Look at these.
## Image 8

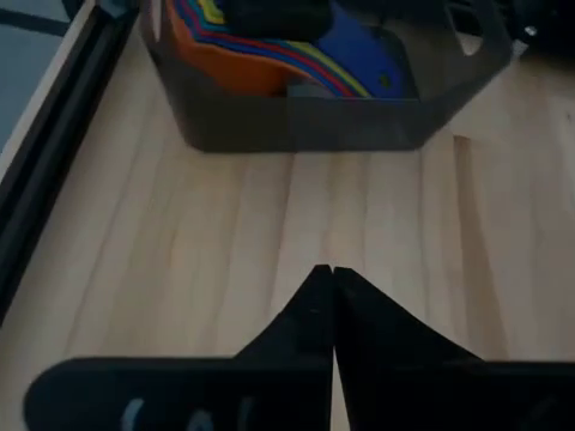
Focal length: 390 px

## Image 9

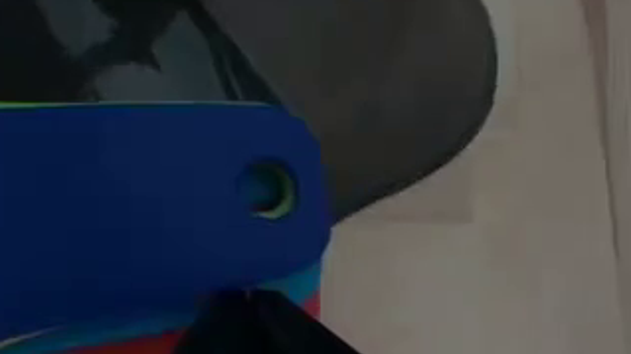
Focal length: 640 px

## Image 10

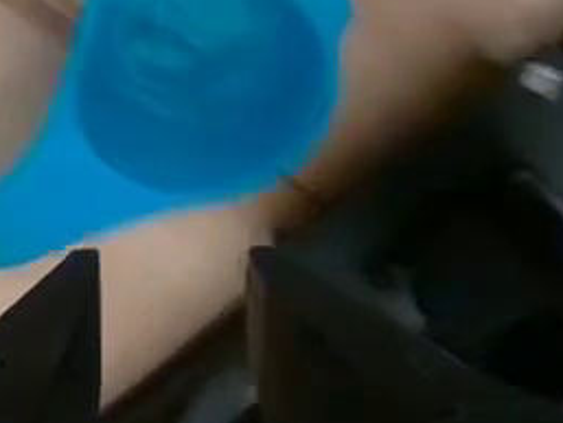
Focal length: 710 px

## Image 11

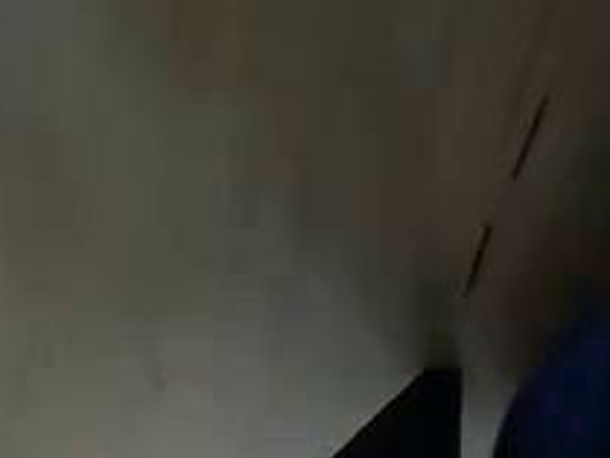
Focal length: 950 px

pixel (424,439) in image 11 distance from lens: 8 cm.
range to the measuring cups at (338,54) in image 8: 21 cm.
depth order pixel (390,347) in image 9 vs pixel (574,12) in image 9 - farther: Pixel (574,12) in image 9.
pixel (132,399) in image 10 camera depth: 31 cm.
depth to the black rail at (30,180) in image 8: 22 cm.
